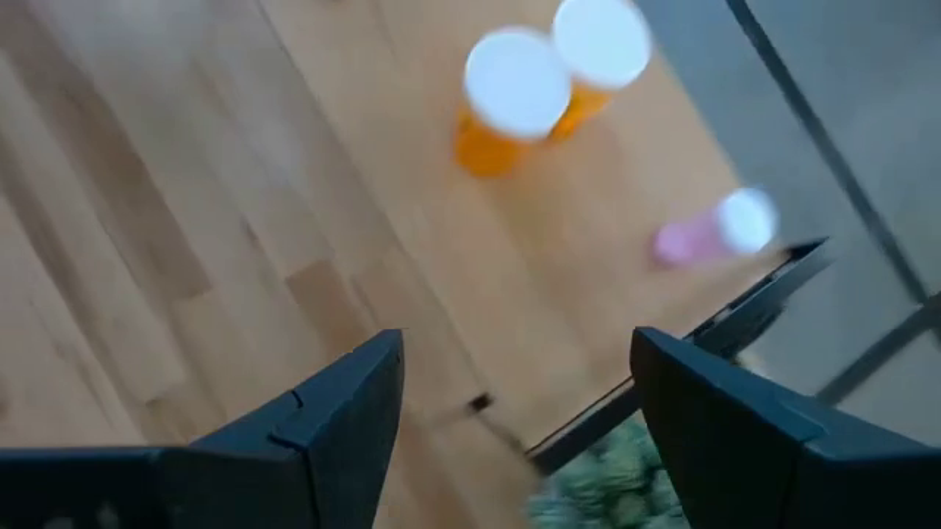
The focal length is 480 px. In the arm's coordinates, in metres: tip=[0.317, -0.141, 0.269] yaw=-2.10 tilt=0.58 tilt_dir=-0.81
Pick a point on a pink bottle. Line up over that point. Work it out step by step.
Pink bottle: pixel (730, 229)
Spot straight below the gripper: (429, 353)
Gap right in the picture ≈ 0.126 m
Gap up in the picture ≈ 0.056 m
Picture right, in the arm's axes = (cos(yaw), sin(yaw)) = (cos(-2.10), sin(-2.10)) = (-0.505, -0.863)
Picture up, in the arm's axes = (-sin(yaw), cos(yaw)) = (0.863, -0.505)
Move = gap right × picture right + gap up × picture up = 0.126 × (-0.505, -0.863) + 0.056 × (0.863, -0.505) = (-0.015, -0.137) m
Goal = tip + move = (0.317, -0.141) + (-0.015, -0.137) = (0.302, -0.278) m
Length of the move = √((-0.015)² + (-0.137)²) = 0.138 m
Lined up to begin with (within 0.02 m)? 0.138 ≥ 0.02, so no
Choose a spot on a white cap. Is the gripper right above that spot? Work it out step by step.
White cap: pixel (518, 83)
Spot straight below the gripper: (429, 353)
Gap right in the picture ≈ 0.017 m
Gap up in the picture ≈ 0.108 m
Picture right, in the arm's axes = (cos(yaw), sin(yaw)) = (cos(-2.10), sin(-2.10)) = (-0.505, -0.863)
Picture up, in the arm's axes = (-sin(yaw), cos(yaw)) = (0.863, -0.505)
Move = gap right × picture right + gap up × picture up = 0.017 × (-0.505, -0.863) + 0.108 × (0.863, -0.505) = (0.085, -0.069) m
Goal = tip + move = (0.317, -0.141) + (0.085, -0.069) = (0.402, -0.210) m
Length of the move = √(0.085² + (-0.069)²) = 0.109 m
Lined up (within 0.02 m)? 0.109 ≥ 0.02, so no
